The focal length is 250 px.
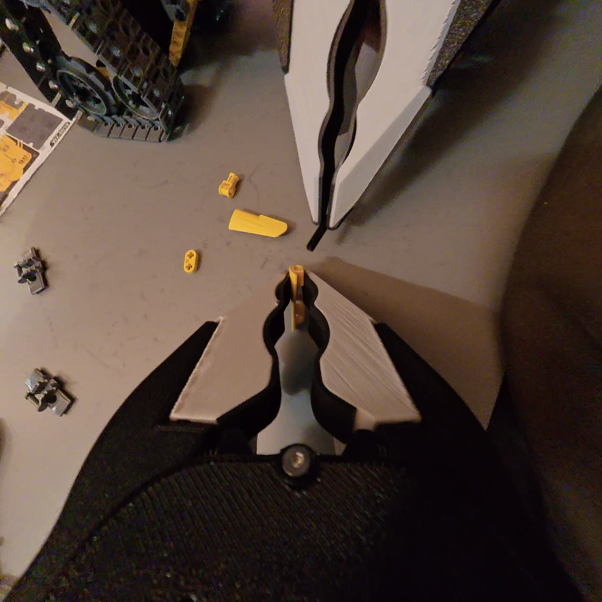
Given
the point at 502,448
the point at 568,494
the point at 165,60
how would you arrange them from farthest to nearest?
the point at 165,60
the point at 502,448
the point at 568,494

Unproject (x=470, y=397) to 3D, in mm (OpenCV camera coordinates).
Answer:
(85, 48, 127)

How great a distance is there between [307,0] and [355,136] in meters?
0.052

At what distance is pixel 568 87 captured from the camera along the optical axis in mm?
154

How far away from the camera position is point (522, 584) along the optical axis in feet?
0.125

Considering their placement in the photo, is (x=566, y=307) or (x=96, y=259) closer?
(x=566, y=307)

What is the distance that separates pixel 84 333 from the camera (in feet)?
0.560

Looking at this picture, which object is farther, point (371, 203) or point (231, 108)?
point (231, 108)

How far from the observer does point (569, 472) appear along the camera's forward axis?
98mm

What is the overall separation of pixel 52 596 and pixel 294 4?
175 millimetres

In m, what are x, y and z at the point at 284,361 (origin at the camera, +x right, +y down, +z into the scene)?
(-0.009, 0.035, 0.146)

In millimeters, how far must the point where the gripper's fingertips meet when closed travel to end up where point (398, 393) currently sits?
96

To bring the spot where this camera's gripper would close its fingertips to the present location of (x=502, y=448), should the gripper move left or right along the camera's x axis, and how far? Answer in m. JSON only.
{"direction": "right", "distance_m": 0.096}

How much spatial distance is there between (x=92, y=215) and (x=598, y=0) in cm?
37.5

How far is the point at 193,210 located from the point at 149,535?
0.179 metres

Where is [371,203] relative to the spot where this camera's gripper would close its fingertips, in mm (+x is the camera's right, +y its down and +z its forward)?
(44, -47, 6)

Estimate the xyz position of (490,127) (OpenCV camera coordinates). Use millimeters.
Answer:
(118, -108, 157)

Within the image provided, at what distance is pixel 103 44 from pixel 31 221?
0.144 m

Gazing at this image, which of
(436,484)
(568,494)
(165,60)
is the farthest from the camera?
(165,60)

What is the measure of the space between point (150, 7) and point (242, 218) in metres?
0.154

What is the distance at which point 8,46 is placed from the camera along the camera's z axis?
5.99 inches

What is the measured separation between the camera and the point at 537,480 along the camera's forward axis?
0.111 metres

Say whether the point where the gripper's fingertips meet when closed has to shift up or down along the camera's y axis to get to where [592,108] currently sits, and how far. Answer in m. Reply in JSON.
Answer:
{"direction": "up", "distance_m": 0.083}

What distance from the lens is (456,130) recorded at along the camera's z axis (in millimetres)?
160

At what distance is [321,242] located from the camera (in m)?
0.158

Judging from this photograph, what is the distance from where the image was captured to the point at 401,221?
0.502 feet

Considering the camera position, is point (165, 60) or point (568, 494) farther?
point (165, 60)
